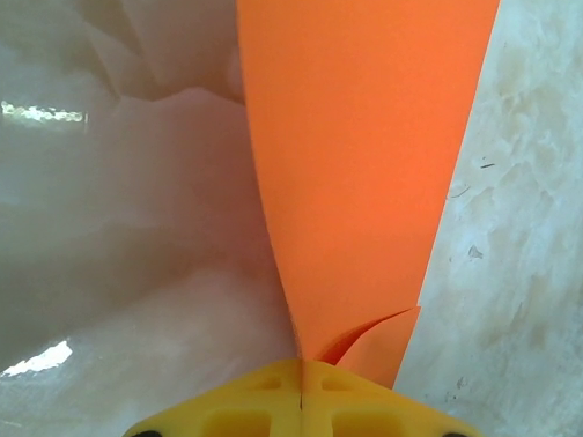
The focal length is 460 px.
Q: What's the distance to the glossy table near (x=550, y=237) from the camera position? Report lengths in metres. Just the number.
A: 0.257
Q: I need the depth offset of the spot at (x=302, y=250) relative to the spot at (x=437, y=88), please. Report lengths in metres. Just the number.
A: -0.023
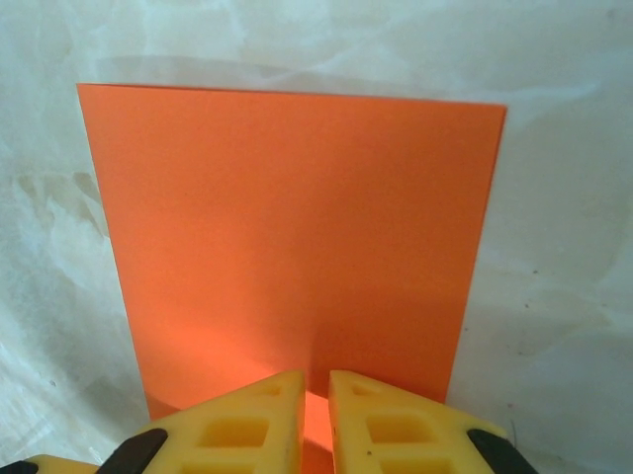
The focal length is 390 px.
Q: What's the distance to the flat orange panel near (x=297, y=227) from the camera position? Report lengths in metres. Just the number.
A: 0.084
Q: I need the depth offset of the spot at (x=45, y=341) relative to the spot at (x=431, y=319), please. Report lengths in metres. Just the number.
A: 0.095
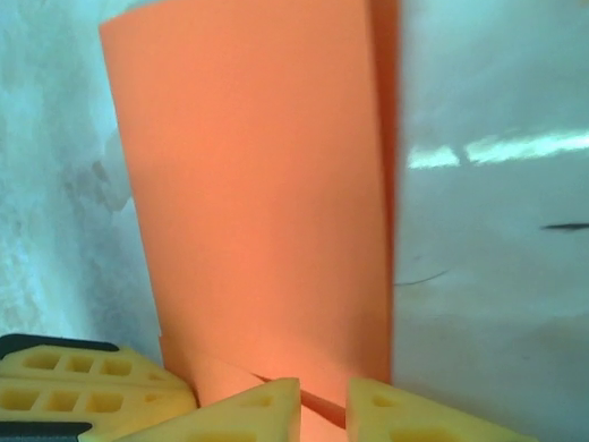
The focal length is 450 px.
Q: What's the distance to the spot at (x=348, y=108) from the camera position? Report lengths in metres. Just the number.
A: 0.086
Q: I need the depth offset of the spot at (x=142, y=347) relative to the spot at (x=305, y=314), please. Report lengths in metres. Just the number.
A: 0.073
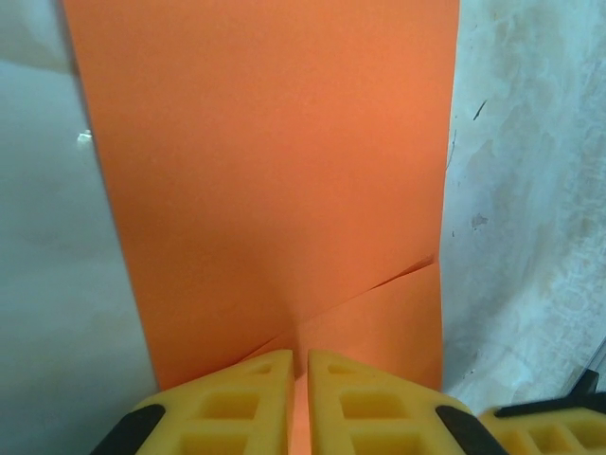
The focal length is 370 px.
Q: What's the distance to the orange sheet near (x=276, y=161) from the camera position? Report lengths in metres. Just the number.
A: 0.079
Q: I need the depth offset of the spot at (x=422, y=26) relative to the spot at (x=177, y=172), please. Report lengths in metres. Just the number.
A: 0.033
